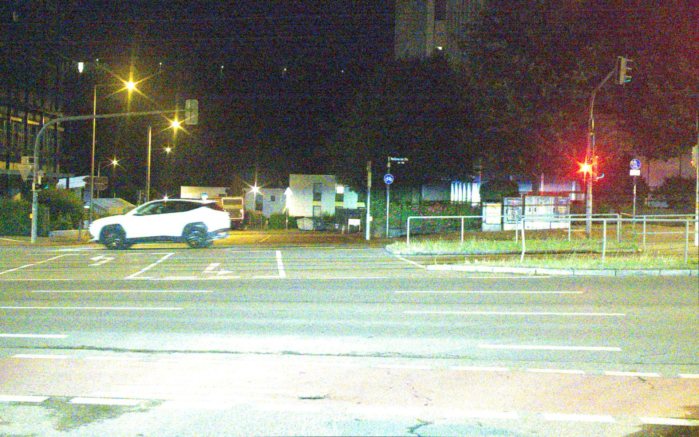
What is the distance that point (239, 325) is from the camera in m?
15.3

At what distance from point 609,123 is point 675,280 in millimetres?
29530

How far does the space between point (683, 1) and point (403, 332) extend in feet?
138

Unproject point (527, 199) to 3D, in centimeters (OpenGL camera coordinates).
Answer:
(762, 64, -5264)

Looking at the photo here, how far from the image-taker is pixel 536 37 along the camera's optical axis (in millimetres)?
54045

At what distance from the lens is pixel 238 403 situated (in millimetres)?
9537

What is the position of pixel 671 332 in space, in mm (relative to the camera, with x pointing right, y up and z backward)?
(3937, -1428, -15163)

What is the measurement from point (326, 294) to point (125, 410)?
36.2 feet

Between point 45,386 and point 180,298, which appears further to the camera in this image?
point 180,298

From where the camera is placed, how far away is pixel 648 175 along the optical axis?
51718mm

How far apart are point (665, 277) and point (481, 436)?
50.2 ft

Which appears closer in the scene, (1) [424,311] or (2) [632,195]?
(1) [424,311]

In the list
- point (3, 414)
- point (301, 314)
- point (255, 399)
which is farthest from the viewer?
point (301, 314)

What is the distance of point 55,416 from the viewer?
28.8 feet

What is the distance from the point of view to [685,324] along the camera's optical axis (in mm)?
16002

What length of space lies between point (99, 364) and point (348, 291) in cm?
917

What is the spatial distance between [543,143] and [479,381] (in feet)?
145

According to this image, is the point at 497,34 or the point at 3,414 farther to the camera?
the point at 497,34

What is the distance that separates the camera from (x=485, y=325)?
51.5ft

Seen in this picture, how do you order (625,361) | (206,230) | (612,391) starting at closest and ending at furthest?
(612,391), (625,361), (206,230)

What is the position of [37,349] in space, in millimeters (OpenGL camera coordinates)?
(-3147, -1366, -12680)

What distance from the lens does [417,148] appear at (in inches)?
2293

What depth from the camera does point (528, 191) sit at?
6136 centimetres
